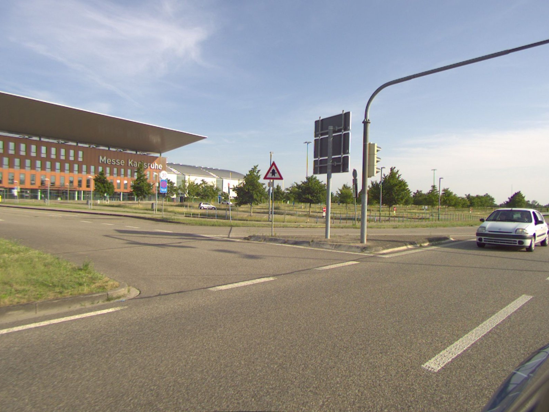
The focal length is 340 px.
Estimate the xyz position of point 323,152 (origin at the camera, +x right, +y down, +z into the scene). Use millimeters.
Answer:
(2008, -2109, 14225)

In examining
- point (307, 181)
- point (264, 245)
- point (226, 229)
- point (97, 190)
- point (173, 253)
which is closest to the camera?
point (173, 253)

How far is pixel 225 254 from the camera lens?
9521mm

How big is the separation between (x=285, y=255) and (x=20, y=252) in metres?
6.69

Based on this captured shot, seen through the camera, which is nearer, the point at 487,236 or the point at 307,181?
the point at 487,236

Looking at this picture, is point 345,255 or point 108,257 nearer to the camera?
point 108,257

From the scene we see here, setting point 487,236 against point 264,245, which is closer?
point 264,245

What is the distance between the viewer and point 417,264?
8.72 metres

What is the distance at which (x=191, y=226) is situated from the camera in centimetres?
1965

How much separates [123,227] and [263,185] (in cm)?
3420

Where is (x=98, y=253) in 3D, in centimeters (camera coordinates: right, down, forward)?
(-494, 130, 925)

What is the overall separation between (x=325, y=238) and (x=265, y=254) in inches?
149

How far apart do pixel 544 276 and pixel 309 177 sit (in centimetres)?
5831

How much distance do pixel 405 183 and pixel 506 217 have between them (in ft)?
142

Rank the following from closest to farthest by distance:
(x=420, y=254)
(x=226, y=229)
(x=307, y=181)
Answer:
(x=420, y=254) → (x=226, y=229) → (x=307, y=181)

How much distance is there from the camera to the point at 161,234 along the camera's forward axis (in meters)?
14.6

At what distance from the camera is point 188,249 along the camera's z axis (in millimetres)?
10625

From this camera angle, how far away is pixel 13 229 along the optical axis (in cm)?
1509

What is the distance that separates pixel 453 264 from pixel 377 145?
4.89 m

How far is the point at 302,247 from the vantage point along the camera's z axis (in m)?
11.4

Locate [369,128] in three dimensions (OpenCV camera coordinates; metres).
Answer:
(3.25, -2.57, 12.02)

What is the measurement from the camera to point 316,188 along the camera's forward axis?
6280 centimetres

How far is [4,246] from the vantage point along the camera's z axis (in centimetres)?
814
